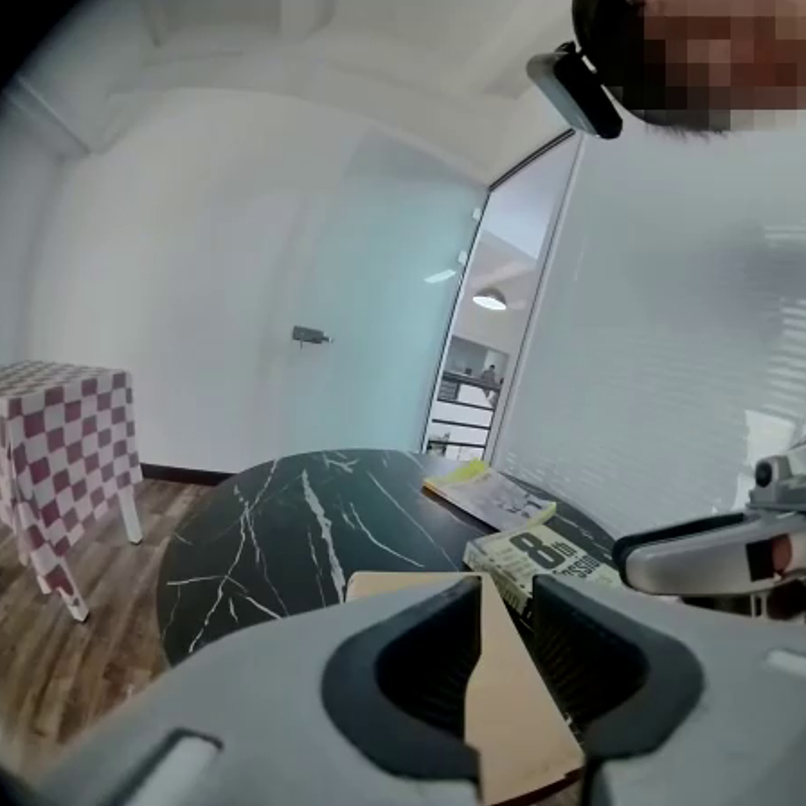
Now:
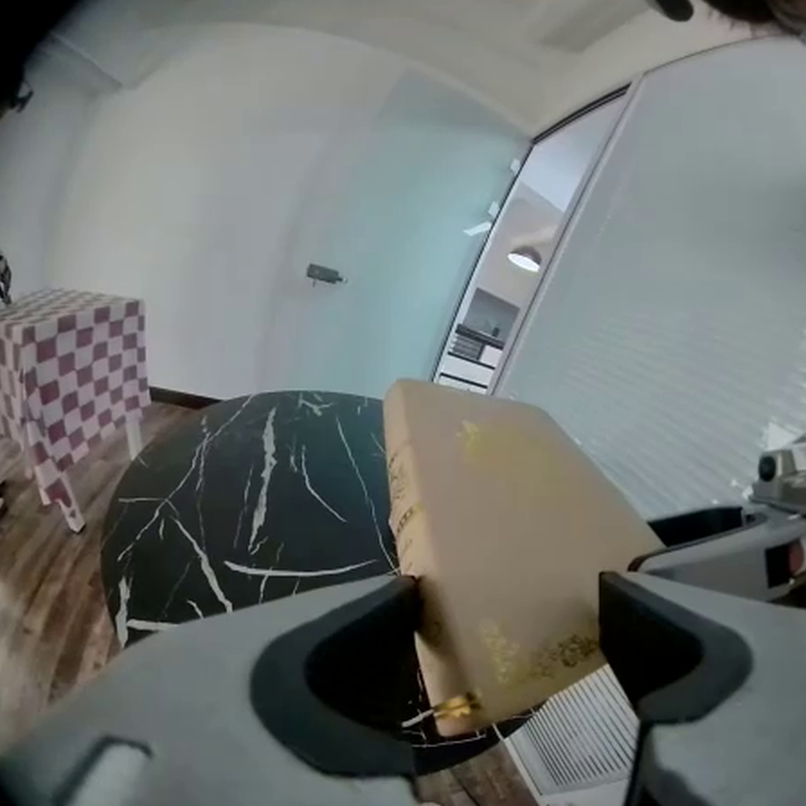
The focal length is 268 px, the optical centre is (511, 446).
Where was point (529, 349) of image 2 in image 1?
[524, 391]
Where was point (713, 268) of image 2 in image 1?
[685, 291]
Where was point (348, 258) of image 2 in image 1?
[330, 317]
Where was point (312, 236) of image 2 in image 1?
[292, 299]
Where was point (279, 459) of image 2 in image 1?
[333, 519]
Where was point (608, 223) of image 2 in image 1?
[583, 262]
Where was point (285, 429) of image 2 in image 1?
[324, 489]
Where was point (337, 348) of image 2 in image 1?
[328, 408]
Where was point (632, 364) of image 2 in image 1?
[632, 383]
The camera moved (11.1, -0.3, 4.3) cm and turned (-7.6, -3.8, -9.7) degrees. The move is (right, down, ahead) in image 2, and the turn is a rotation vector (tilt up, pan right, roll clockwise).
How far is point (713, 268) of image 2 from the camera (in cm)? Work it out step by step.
Match in image 1: (685, 291)
Lens distortion: too large to triangulate
Depth ~ 40.6 cm
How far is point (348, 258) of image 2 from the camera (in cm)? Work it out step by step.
Match in image 1: (330, 317)
Lens distortion: too large to triangulate
Depth ~ 118.2 cm
